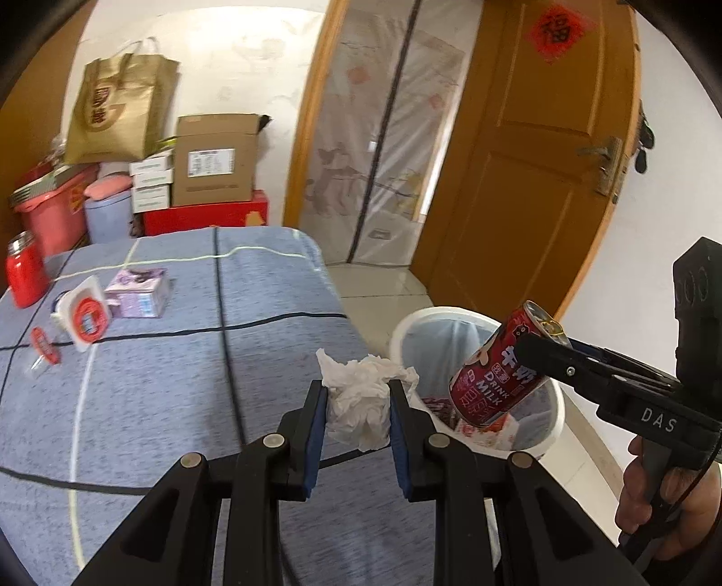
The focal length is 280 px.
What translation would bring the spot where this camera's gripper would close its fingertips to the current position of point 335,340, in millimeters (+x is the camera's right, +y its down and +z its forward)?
(-22, -9, 156)

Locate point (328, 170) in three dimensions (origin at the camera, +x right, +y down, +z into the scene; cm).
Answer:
(-13.8, -67.1, 116.0)

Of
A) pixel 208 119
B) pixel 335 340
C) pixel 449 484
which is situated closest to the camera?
pixel 449 484

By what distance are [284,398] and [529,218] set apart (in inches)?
35.96

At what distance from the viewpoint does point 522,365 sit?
14.5 cm

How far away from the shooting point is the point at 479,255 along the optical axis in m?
1.047

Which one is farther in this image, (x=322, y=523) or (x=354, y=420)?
(x=322, y=523)

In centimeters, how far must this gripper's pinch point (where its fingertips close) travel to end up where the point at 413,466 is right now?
6.1

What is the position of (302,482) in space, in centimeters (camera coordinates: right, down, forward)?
(-1.5, 4.6, 6.5)

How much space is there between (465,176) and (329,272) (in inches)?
34.09

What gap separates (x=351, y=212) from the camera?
1.349 m

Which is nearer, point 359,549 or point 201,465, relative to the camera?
point 201,465

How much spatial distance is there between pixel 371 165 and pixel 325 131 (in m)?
0.291

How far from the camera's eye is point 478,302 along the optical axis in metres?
1.032

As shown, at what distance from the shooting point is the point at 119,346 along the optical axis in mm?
203

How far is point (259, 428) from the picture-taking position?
19.0 cm

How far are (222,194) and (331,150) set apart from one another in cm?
64.3

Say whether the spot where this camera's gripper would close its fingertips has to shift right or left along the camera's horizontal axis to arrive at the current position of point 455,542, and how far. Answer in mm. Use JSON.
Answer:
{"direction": "right", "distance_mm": 21}

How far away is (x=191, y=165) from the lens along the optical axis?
57.4cm

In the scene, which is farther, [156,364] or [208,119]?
[208,119]

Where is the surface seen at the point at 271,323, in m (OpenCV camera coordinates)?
(-0.091, 0.009, 0.281)

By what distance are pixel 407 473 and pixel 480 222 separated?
117.0cm

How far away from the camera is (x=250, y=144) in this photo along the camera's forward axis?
62.4 cm

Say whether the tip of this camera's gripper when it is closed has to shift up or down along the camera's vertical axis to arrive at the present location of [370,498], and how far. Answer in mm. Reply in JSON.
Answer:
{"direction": "down", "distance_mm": 91}

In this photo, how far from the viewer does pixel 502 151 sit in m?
0.861

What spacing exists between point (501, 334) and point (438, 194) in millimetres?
1410

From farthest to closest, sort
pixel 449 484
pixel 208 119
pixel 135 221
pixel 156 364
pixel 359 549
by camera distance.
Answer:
pixel 135 221, pixel 208 119, pixel 156 364, pixel 359 549, pixel 449 484
